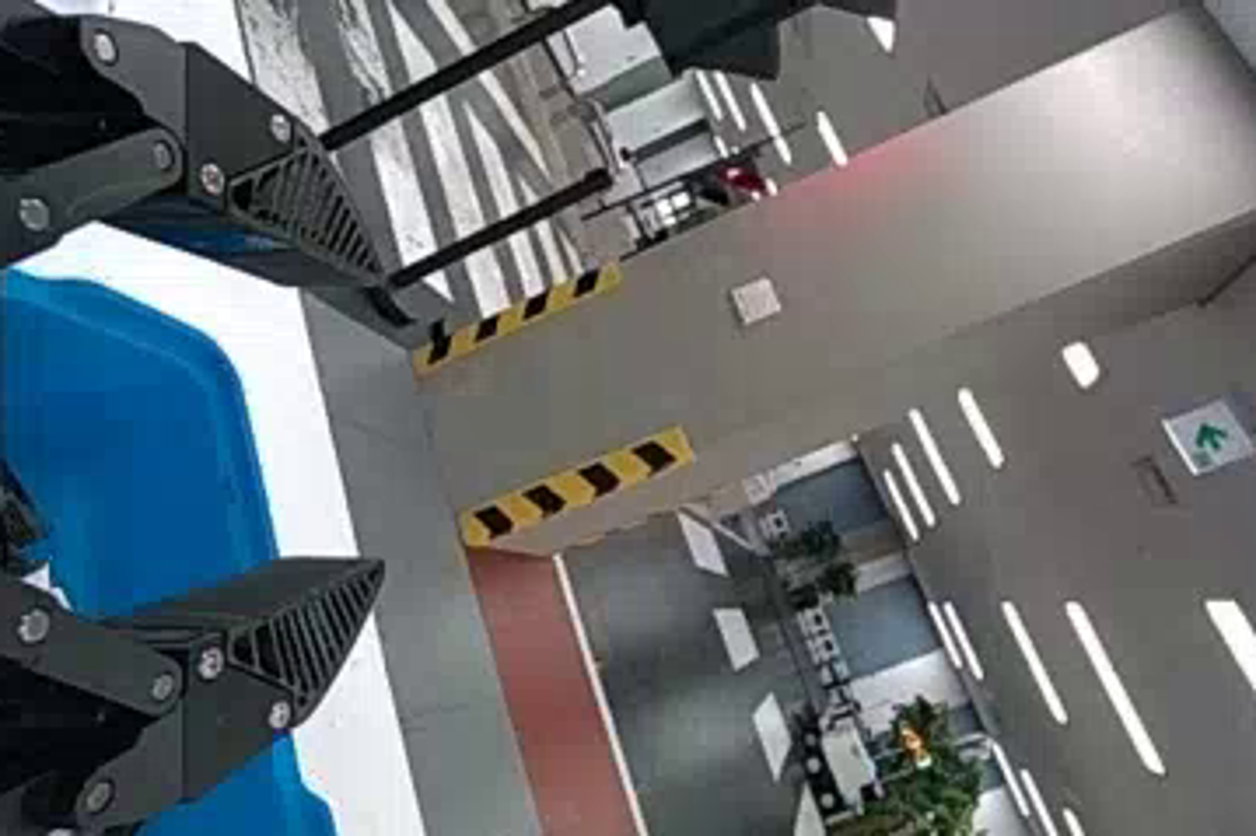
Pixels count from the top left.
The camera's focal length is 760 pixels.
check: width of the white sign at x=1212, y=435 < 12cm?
no
